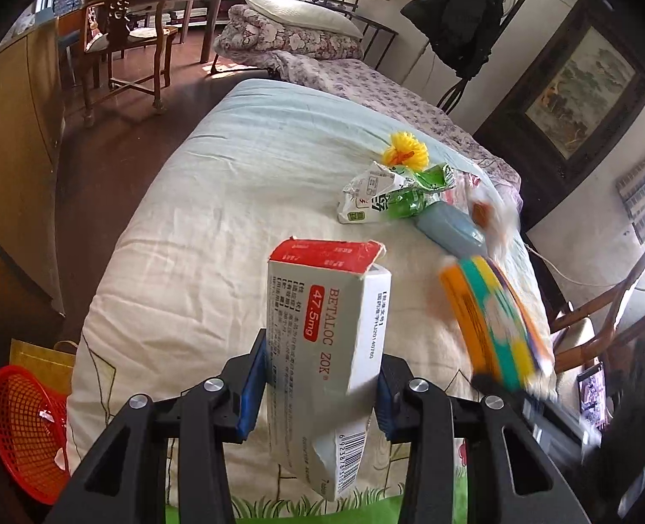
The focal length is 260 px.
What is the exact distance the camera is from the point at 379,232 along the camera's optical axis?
0.219 m

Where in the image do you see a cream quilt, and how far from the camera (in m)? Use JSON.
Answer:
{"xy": [198, 253], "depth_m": 0.155}

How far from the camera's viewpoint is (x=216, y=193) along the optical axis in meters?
0.184

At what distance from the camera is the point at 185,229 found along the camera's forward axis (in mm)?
160

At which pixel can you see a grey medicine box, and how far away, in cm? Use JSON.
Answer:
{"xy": [320, 342], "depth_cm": 8.1}

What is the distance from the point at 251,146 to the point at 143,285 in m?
0.160

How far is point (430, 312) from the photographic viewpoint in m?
0.194

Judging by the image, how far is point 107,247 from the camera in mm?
593

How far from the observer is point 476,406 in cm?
6.6

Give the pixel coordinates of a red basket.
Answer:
[23, 436]

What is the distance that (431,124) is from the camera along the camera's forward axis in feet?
3.344

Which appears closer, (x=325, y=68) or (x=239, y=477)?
(x=239, y=477)

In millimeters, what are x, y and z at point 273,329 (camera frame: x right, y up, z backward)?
(-18, -25, -94)

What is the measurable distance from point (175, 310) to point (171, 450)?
0.266 feet

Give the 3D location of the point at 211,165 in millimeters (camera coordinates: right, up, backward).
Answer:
(-93, 82, -197)

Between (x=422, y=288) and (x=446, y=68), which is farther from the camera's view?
(x=446, y=68)

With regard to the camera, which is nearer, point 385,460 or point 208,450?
point 208,450

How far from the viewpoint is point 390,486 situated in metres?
0.114

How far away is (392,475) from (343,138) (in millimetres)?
321

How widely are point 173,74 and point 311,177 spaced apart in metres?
1.816
